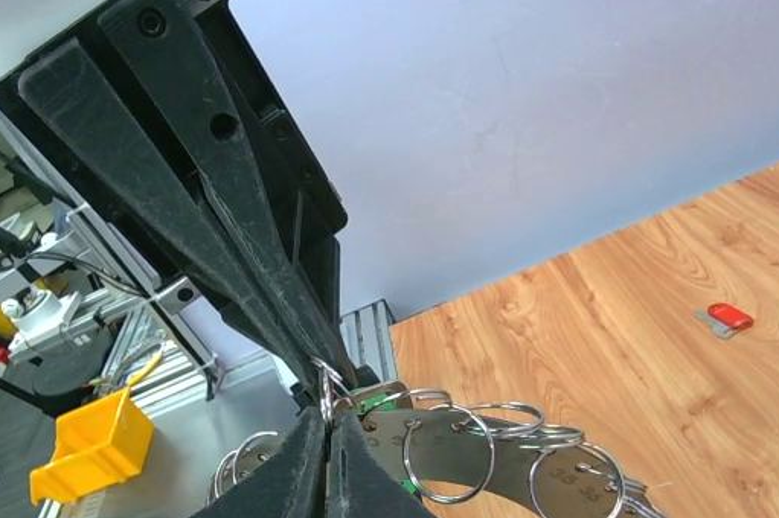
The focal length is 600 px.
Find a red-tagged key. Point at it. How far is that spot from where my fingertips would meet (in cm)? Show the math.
Where the fingertips would meet: pixel (330, 424), depth ~ 14.9 cm
Red-tagged key: pixel (738, 320), depth ~ 59.7 cm
Forward = object depth - fingertip depth = 59.7 - 14.9 = 44.8 cm
Right of the fingertips ~ 39.5 cm
Down from the fingertips ~ -4.6 cm
Total distance = sqrt(forward**2 + right**2 + down**2) = sqrt(44.8**2 + 39.5**2 + (-4.6)**2) = 59.9 cm
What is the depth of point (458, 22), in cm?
69.0
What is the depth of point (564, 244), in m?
0.87
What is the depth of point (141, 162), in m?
0.17
